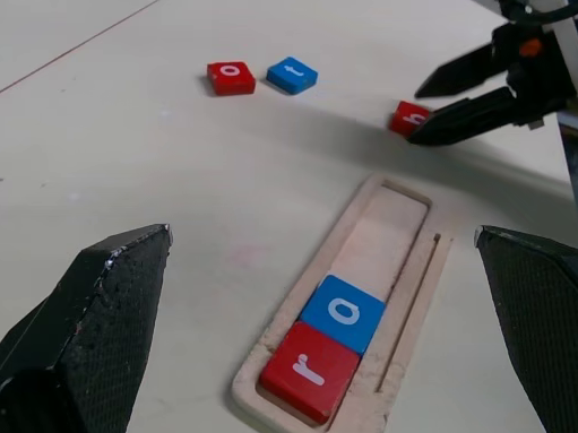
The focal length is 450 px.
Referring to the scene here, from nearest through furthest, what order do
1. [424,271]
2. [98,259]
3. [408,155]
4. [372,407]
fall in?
[98,259], [372,407], [424,271], [408,155]

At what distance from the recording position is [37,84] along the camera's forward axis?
314mm

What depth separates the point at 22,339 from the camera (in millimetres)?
61

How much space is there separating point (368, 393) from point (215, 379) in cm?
6.5

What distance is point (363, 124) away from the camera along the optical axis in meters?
0.34

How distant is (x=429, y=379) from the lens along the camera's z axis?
20.5cm

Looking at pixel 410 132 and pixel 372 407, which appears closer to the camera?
pixel 372 407

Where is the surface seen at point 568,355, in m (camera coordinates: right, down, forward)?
(0.045, 0.022, 0.072)

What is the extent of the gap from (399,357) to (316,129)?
18.1cm

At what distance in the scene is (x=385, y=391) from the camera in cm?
19.6

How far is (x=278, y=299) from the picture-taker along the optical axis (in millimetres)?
222

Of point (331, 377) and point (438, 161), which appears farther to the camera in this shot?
point (438, 161)

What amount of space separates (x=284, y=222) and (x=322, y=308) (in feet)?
0.21

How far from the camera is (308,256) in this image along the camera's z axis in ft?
0.80

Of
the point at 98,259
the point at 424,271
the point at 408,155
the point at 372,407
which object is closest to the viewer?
the point at 98,259

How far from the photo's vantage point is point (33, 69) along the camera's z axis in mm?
326

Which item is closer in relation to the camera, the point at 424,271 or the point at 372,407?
the point at 372,407

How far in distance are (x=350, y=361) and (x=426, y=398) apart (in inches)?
1.48

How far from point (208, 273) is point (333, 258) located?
0.220 ft

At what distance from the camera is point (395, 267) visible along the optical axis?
0.811ft

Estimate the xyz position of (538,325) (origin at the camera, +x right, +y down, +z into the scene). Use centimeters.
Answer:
(4.4, 1.9, 7.9)

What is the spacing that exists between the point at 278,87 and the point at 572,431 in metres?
0.33

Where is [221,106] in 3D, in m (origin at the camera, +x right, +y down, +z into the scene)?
(-0.051, -0.082, 0.333)
